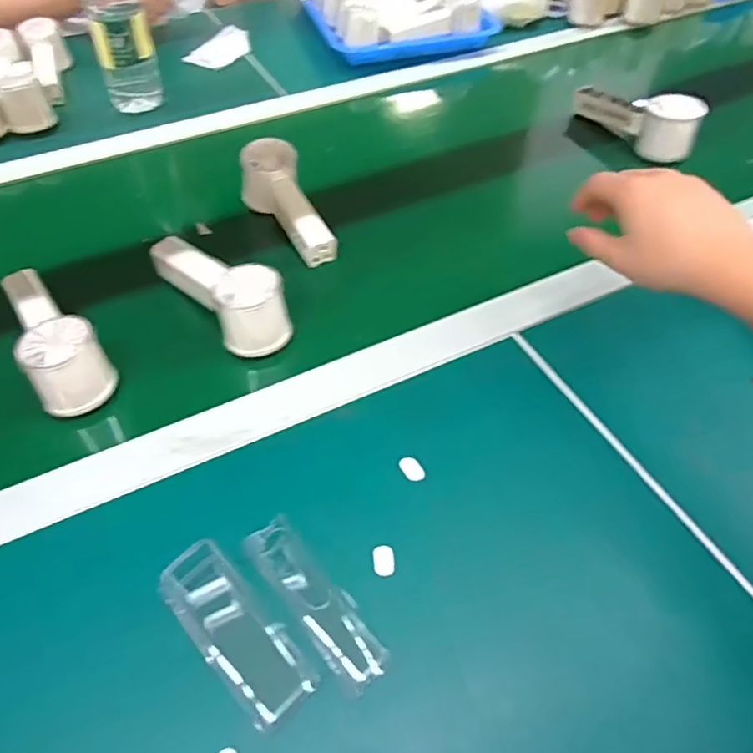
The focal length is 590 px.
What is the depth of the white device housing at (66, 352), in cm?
48.2
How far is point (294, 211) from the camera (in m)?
0.569
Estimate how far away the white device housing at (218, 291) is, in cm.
50.9
